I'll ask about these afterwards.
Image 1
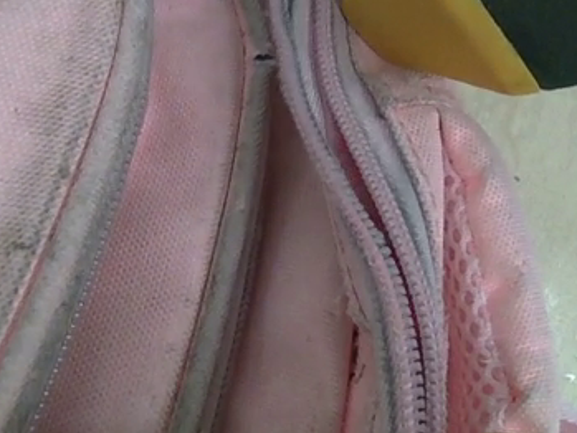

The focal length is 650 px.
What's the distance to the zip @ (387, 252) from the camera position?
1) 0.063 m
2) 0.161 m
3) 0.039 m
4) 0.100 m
4) 0.100 m
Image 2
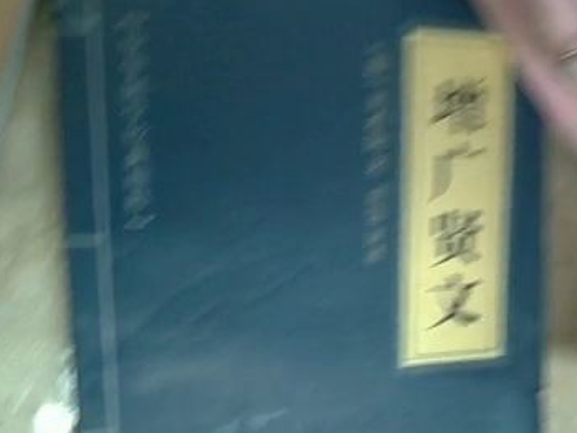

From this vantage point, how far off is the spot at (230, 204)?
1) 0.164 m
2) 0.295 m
1) 0.164 m
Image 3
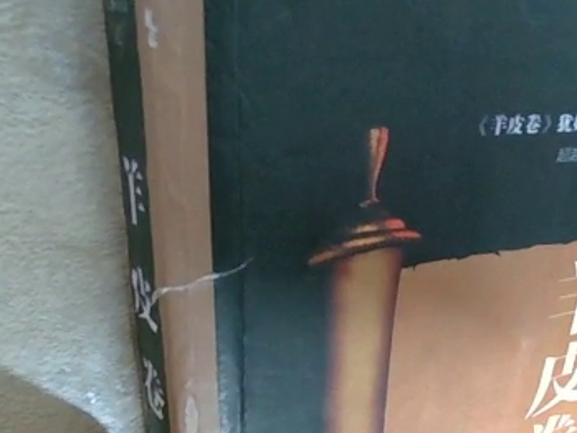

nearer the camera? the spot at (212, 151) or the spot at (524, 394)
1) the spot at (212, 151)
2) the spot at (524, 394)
1) the spot at (212, 151)
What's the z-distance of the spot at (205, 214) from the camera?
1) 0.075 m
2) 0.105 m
1) 0.075 m
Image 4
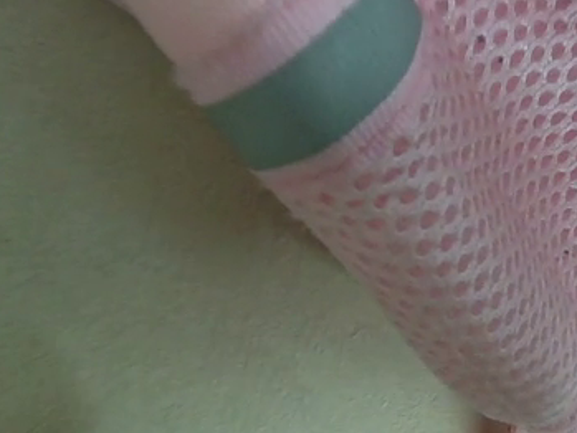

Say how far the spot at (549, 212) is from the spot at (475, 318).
0.019 m
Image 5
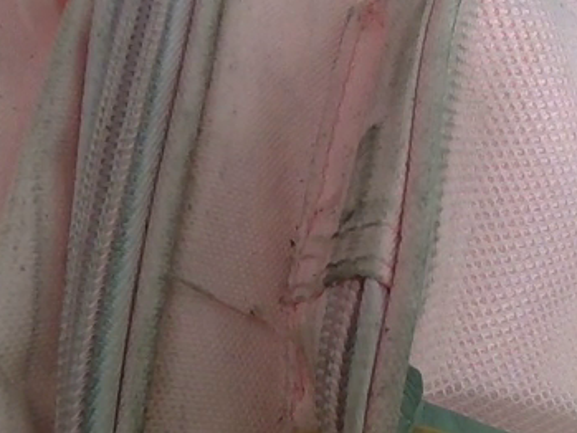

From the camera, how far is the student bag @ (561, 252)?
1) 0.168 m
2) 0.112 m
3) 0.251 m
2) 0.112 m
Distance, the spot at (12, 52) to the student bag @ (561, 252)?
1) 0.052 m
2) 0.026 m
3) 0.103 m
3) 0.103 m
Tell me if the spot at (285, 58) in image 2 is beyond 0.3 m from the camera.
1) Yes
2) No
2) No
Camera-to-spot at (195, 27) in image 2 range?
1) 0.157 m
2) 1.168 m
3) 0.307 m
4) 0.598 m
1) 0.157 m
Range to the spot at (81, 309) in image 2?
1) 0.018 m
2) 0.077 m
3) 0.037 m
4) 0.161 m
4) 0.161 m
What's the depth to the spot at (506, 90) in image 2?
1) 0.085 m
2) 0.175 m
2) 0.175 m
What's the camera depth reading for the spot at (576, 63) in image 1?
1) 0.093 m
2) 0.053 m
1) 0.093 m
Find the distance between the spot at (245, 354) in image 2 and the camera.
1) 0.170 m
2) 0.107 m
1) 0.170 m
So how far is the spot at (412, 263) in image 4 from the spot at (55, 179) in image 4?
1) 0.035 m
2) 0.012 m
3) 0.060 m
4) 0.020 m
3) 0.060 m
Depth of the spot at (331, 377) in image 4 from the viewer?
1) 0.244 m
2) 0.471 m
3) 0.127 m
3) 0.127 m
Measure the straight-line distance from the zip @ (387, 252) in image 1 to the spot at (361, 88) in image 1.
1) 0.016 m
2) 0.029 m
2) 0.029 m
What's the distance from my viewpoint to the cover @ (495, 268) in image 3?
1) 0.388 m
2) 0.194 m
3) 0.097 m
3) 0.097 m
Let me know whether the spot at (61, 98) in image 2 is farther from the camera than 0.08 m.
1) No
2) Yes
2) Yes
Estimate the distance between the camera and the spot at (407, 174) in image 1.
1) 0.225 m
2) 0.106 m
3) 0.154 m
2) 0.106 m
